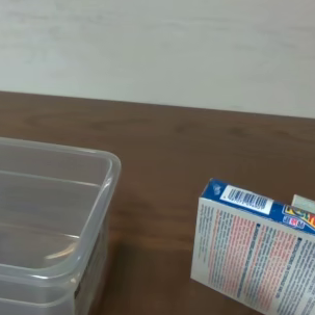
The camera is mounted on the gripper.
From the lens, the blue-and-white carton near x=313, y=263 is about 22 centimetres away.
Pixel x=124, y=183 appears at a camera distance of 41 centimetres.
Comparing pixel x=66, y=250 with pixel x=293, y=80, the object at greater depth is pixel x=293, y=80.
The scene depth at pixel x=140, y=172 is 43 centimetres.
The distance from the camera to pixel x=123, y=225 comes out to 35 centimetres.
In camera coordinates, pixel x=127, y=207 has a depth of 37 centimetres.
Relative to the camera, pixel x=113, y=258 sits at a depth of 31 centimetres.
The estimated distance from pixel x=127, y=207 to pixel x=66, y=250 is 9 centimetres.
